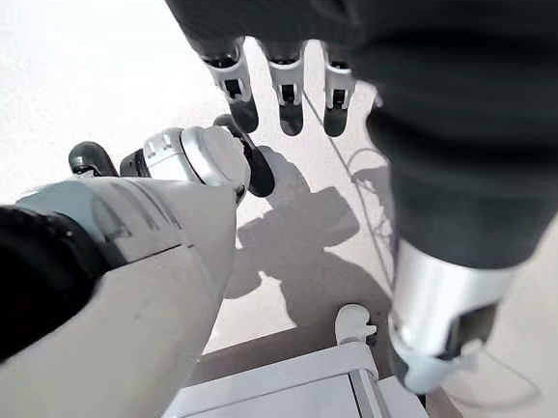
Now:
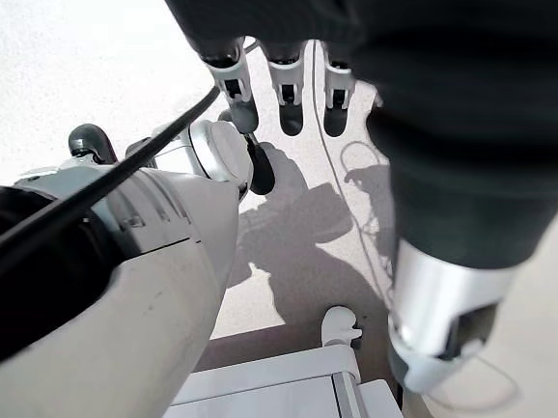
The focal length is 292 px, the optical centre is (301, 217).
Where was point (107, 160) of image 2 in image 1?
[107, 175]
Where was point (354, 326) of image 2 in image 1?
[368, 323]
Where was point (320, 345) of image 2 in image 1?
[334, 343]
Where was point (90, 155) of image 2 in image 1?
[90, 172]
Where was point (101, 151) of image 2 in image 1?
[101, 166]
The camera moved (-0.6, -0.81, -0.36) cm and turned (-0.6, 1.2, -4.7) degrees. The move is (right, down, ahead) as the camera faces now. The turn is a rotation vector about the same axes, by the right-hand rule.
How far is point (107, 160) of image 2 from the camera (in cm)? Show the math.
Match in image 1: (107, 175)
Lens distortion: small
With the camera's turn undone = (107, 175) rotated by (0.6, -1.2, 4.7) degrees = (102, 155)
Disparity in x = 102 - 107 = -5 px, too small to triangulate
Depth: about 61.6 cm
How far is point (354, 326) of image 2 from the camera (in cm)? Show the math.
Match in image 1: (368, 323)
Lens distortion: small
With the camera's turn undone = (368, 323) rotated by (0.6, -1.2, 4.7) degrees = (353, 324)
Disparity in y = 324 - 326 = -2 px, too small to triangulate
Depth: about 81.3 cm
